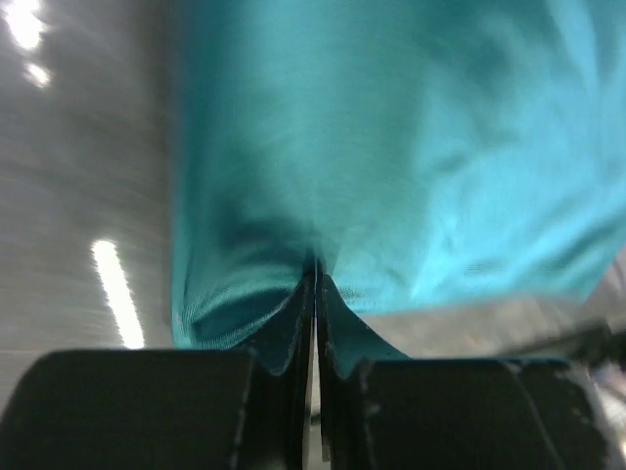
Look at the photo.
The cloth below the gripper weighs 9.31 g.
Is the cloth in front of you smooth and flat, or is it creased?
It is creased, with soft folds and a raised edge.
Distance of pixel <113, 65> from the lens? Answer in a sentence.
The distance between the lens and pixel <113, 65> is 8.2 cm.
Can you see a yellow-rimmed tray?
No, there isn't one in view.
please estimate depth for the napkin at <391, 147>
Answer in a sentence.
Relative to the camera, the napkin at <391, 147> sits at a depth of 13.5 cm.
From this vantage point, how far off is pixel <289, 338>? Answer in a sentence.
From the look of it, pixel <289, 338> is 8.7 cm from the camera.
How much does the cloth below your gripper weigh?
9.31 g
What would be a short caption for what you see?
Gripper over a teal cloth on a shiny grey surface
